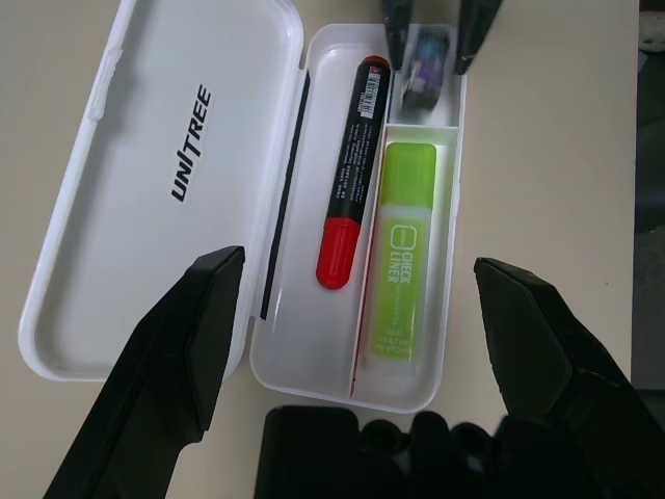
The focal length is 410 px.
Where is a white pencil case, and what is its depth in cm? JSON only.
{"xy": [155, 208], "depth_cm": 16.4}
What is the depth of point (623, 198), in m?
0.192
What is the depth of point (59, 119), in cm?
25.9
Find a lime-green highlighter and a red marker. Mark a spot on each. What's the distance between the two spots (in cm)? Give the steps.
Lime-green highlighter: at (403, 251), depth ~ 19.1 cm
Red marker: at (347, 177), depth ~ 20.2 cm
Offset in the image plane ~ 4.4 cm
Depth offset = 20.2 - 19.1 = 1.1 cm
Distance = sqrt(offset in the image plane**2 + depth offset**2) = sqrt(4.4**2 + 1.1**2) = 4.5 cm
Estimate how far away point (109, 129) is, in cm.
14.9
